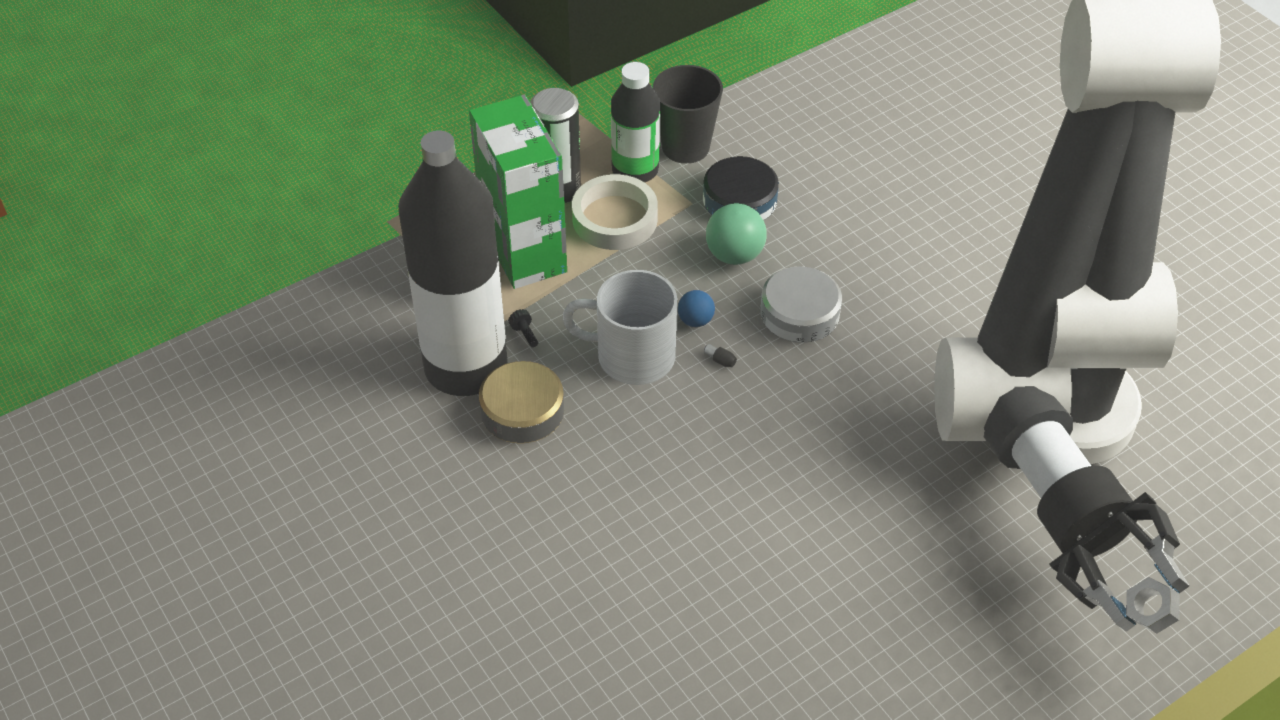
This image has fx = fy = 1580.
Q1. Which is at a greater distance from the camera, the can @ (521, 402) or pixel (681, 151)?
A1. pixel (681, 151)

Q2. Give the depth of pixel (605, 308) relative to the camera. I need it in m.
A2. roughly 1.64m

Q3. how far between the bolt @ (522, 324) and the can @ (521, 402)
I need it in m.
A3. roughly 0.12m

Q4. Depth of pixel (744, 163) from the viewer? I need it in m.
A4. roughly 1.80m

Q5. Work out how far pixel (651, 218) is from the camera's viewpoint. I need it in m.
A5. roughly 1.76m

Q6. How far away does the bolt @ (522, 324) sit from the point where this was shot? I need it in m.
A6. roughly 1.67m

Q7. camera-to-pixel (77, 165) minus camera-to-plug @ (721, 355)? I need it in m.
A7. roughly 1.29m

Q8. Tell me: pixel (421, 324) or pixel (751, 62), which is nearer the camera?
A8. pixel (421, 324)

